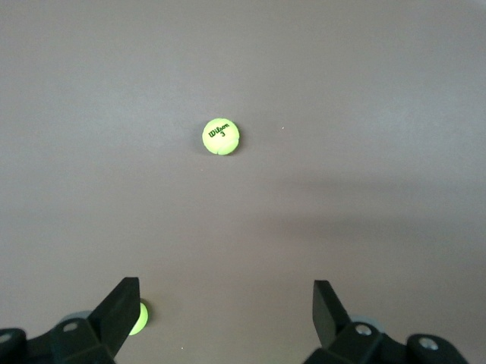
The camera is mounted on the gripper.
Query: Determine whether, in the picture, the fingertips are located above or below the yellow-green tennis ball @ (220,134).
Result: Below
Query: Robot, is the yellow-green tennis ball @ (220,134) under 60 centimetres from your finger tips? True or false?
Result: True
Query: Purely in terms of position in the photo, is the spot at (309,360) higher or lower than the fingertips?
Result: Lower
